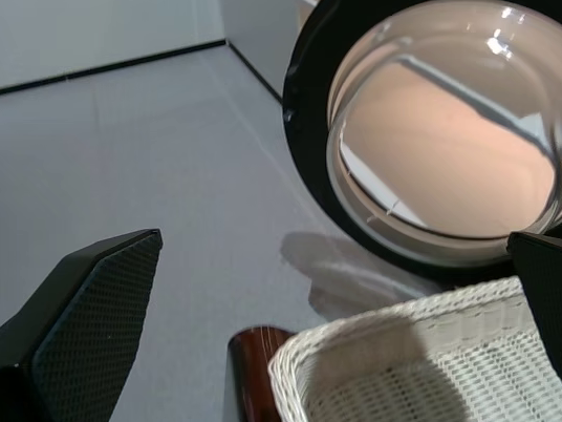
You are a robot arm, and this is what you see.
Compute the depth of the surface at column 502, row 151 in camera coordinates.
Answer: Roughly 38.5 cm
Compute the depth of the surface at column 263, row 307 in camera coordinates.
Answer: Roughly 81.6 cm
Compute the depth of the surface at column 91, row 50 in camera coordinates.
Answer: Roughly 156.4 cm
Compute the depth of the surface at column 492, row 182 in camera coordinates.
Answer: Roughly 40.9 cm
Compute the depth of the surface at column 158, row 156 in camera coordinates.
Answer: Roughly 119.2 cm
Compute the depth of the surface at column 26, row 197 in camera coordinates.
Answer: Roughly 107.6 cm
